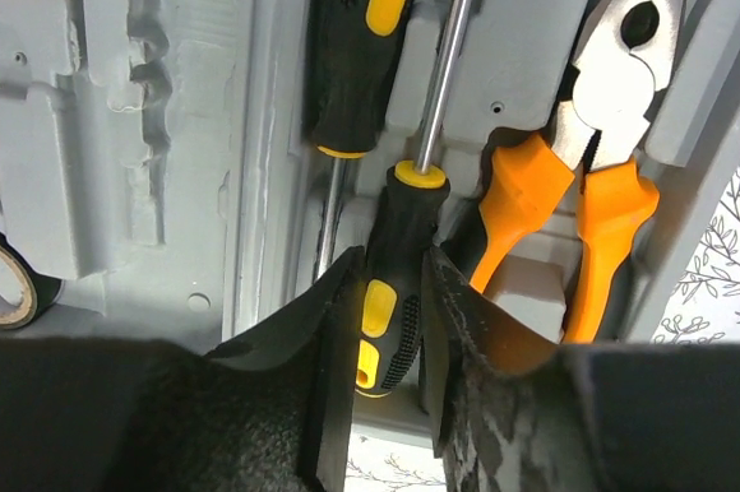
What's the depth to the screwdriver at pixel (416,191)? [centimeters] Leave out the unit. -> 14
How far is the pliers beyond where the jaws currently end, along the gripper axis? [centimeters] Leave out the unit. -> 3
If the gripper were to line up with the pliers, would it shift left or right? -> right
